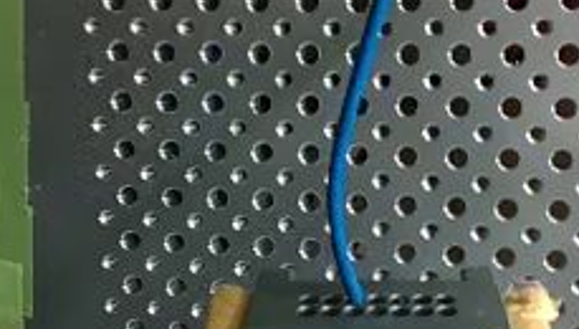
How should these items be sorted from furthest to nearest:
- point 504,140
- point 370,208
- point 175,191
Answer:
point 175,191 > point 370,208 > point 504,140

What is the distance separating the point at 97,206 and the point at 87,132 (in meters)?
0.031

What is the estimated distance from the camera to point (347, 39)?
0.961 feet

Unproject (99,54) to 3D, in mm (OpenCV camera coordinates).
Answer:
(-76, -44, 320)

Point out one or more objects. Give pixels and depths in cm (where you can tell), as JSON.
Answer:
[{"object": "black connector", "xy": [375, 322], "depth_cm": 10.8}, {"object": "blue cable", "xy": [355, 94]}]

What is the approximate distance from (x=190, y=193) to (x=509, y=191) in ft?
0.425

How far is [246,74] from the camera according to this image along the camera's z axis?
307mm

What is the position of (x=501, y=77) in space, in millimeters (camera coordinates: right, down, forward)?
(79, -33, 280)

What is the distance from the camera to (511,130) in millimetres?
282

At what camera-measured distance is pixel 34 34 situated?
32.7 centimetres

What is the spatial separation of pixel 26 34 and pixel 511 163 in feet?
0.666

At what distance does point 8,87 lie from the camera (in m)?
0.333

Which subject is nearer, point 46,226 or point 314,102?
point 314,102

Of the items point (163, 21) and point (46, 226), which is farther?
point (46, 226)

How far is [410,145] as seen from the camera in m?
0.295

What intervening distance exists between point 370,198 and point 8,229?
6.27 inches

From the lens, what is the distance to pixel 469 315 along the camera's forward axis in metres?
0.108

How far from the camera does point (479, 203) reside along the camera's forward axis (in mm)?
290
